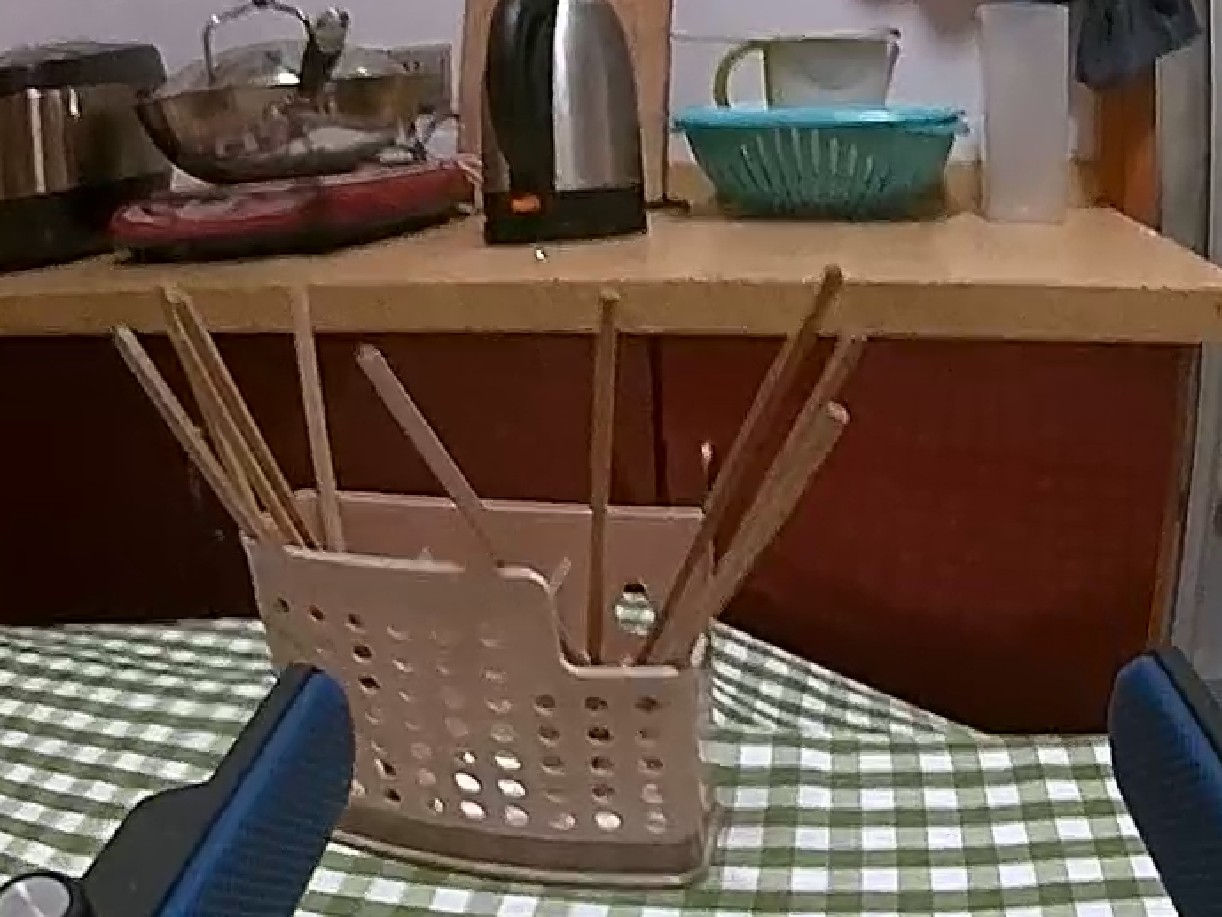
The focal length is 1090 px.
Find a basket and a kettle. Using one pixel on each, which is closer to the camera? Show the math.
Basket: at (508, 756), depth ~ 40.6 cm
Kettle: at (557, 59), depth ~ 87.6 cm
Depths: 40.6 < 87.6
Closer to the camera: basket
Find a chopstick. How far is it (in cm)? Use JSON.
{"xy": [596, 612], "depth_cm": 40.8}
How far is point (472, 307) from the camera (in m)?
0.753
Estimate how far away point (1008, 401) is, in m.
0.727
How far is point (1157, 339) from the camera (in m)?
0.675
